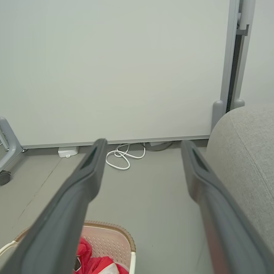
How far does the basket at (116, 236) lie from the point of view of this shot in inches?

16.9

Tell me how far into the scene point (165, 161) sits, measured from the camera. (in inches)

32.4

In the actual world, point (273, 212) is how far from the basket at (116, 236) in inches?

13.0

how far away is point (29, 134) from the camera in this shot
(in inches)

35.2

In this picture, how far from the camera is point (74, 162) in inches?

35.2

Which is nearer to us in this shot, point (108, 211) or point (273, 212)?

point (273, 212)

